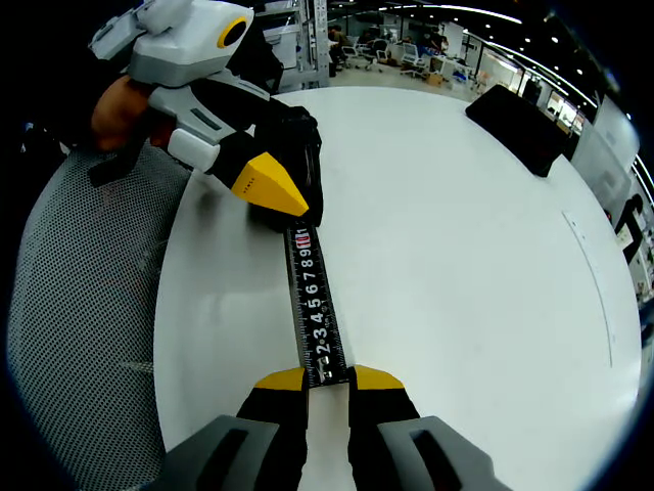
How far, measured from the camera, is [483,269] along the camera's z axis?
0.14 metres

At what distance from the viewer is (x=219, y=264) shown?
0.523 ft

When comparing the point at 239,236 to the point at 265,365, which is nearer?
the point at 265,365

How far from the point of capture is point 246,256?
6.35 inches

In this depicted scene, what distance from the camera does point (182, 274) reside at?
6.17 inches

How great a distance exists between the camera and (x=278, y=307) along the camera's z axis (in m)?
0.14

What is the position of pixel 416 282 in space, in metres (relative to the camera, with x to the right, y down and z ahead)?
(0.061, 0.017, 0.145)

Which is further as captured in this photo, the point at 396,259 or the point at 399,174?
the point at 399,174

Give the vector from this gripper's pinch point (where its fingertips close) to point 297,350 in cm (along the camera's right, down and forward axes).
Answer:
(-2.5, -0.4, 0.2)

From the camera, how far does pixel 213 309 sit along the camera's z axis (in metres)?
0.14

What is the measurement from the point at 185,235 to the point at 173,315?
7.9cm

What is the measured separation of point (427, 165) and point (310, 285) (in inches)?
7.19

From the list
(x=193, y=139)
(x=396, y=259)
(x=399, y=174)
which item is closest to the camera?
(x=193, y=139)

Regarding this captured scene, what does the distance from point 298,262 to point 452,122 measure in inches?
13.43

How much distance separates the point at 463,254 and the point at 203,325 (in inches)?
8.25

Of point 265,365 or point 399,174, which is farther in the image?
point 399,174

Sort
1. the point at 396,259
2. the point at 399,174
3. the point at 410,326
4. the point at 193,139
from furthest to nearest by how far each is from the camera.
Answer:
the point at 399,174
the point at 396,259
the point at 410,326
the point at 193,139

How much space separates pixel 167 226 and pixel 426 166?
30.7 centimetres

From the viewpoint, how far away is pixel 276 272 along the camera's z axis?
0.504ft

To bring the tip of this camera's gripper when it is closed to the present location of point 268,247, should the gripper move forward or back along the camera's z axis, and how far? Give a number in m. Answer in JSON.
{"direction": "forward", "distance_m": 0.039}

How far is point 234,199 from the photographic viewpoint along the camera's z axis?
0.19m

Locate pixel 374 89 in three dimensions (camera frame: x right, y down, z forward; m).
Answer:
(0.099, -0.382, 0.370)

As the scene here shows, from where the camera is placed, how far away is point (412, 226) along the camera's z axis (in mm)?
166

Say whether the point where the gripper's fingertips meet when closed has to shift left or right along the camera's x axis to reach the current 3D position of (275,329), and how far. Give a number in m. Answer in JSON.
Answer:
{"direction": "left", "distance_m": 0.040}

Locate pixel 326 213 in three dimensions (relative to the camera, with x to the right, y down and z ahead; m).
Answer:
(-0.003, -0.038, 0.176)

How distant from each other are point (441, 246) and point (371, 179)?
0.294 ft

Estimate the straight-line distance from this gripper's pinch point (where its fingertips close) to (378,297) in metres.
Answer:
0.05
